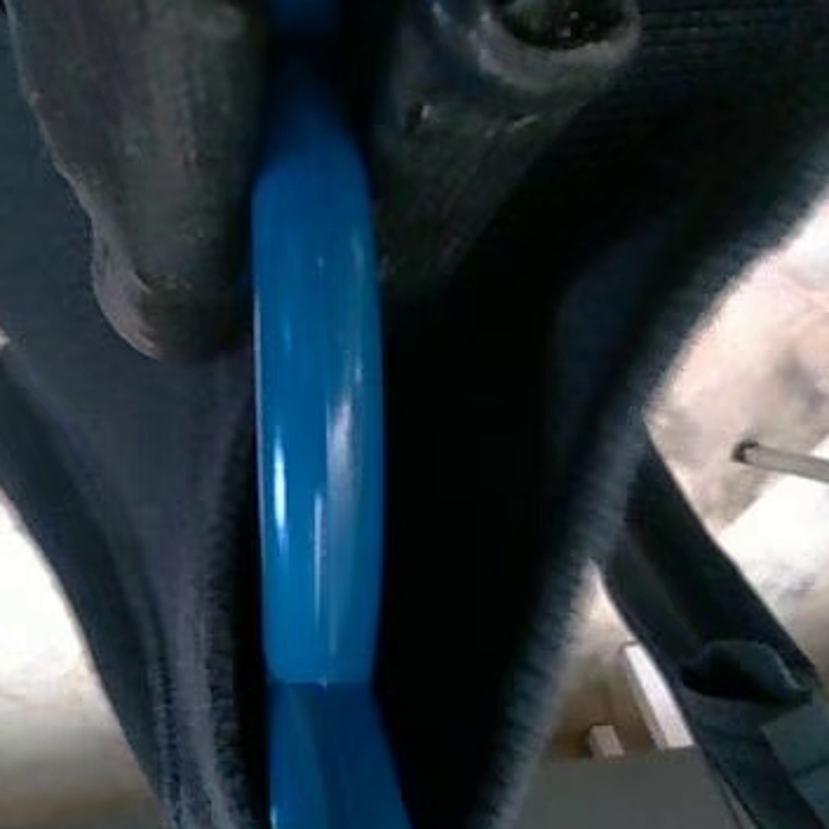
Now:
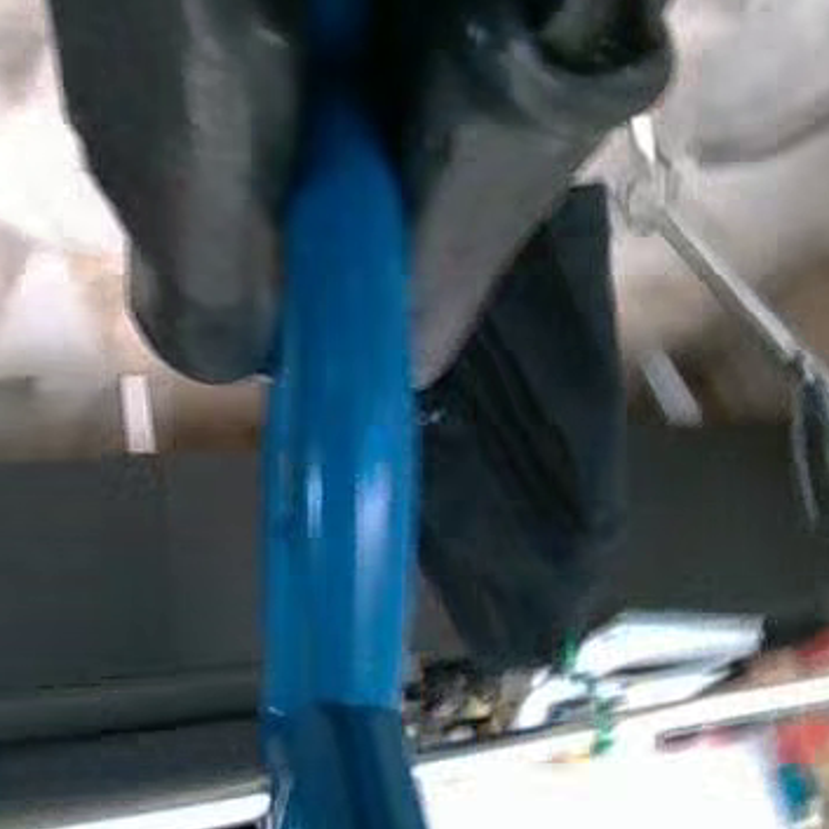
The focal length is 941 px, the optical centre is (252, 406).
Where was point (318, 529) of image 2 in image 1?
moved
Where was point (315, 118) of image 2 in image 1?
on the gripper
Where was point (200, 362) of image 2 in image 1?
on the gripper
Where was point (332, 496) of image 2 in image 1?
moved
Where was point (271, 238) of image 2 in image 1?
on the gripper
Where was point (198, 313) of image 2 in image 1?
on the gripper
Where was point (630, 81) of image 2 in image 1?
on the gripper
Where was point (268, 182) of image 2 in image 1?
on the gripper
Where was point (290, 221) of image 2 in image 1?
on the gripper
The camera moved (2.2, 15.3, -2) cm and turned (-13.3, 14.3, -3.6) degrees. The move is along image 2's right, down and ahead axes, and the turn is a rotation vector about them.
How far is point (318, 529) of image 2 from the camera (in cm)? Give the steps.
In image 1: it moved, so can't triangulate
Estimated depth ≈ 6.6 cm
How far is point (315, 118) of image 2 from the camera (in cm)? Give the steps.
In image 1: it moves with the camera, so can't triangulate
Estimated depth ≈ 6.4 cm
